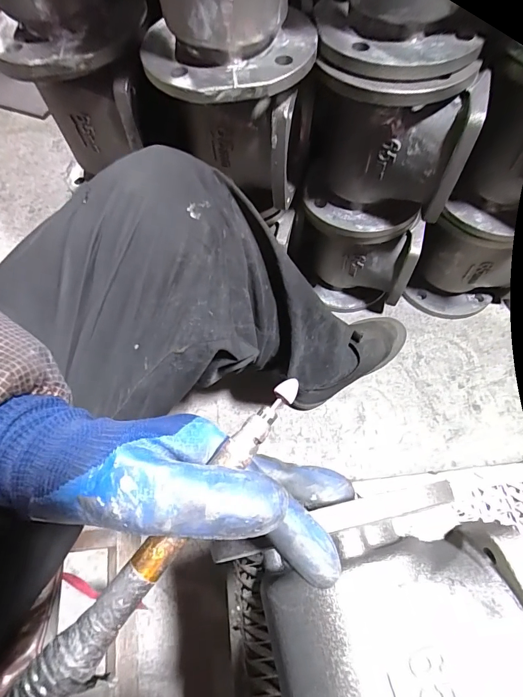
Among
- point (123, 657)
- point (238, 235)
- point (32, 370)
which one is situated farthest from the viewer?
point (123, 657)

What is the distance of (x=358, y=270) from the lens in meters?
0.62

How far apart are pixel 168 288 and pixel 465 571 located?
0.27 metres

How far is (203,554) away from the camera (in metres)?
0.54

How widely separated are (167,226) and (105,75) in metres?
0.30

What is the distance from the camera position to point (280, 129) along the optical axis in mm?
405

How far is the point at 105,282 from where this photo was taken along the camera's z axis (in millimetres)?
249

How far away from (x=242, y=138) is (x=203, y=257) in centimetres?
25.4

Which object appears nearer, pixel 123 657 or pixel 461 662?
pixel 461 662

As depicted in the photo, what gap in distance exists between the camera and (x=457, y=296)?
690 mm

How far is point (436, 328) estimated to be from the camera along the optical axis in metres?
0.68

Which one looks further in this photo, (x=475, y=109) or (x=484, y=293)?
(x=484, y=293)

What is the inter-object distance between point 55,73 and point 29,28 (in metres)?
0.05

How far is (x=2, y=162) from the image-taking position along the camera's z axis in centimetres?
95.2

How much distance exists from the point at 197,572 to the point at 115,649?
0.12 m

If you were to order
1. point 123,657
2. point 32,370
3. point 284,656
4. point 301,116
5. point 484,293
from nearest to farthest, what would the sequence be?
point 32,370
point 284,656
point 123,657
point 301,116
point 484,293

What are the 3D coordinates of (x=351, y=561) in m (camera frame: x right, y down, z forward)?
(0.054, 0.127, 0.228)

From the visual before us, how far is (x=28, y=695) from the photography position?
0.15 m

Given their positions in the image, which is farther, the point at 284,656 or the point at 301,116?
the point at 301,116

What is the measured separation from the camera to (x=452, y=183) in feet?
1.43

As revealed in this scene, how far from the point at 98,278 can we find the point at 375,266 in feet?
1.50

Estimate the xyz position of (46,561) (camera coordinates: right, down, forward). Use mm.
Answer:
(-160, 159, 285)

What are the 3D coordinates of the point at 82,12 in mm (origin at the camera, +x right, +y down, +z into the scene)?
(-187, -350, 399)
